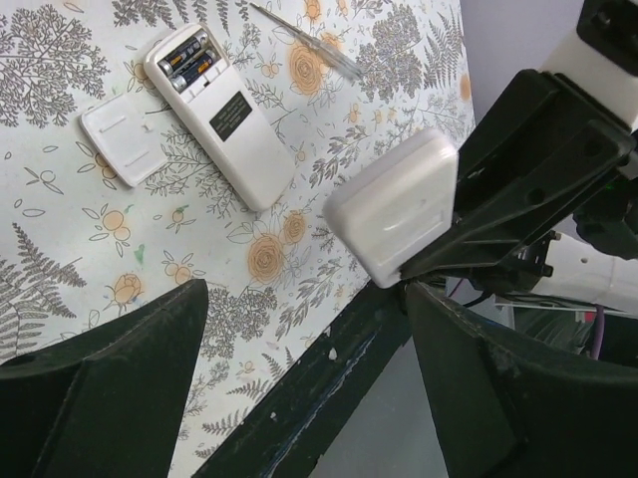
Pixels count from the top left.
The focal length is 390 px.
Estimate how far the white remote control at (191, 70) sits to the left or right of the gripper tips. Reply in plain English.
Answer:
The TCP must translate sideways to align with the white remote control, by 0.077m left.
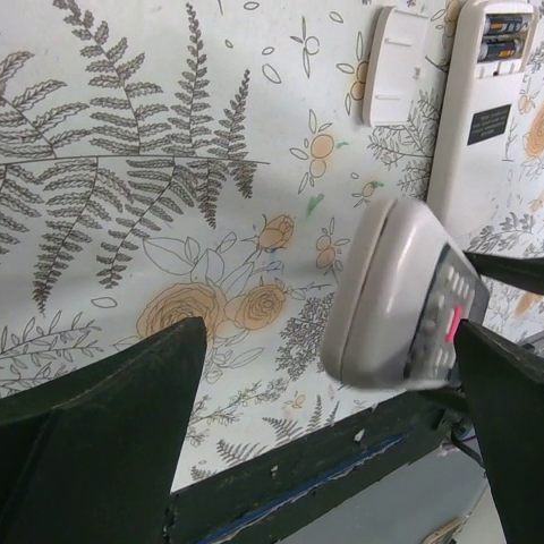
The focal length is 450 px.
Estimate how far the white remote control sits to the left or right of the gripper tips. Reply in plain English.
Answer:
The TCP must translate sideways to align with the white remote control, by 0.022m right.
